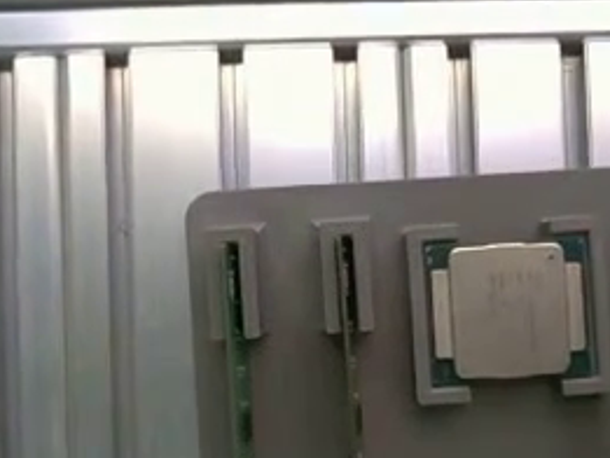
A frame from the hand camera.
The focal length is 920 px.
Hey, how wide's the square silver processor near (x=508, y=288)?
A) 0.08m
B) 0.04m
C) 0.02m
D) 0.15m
B)
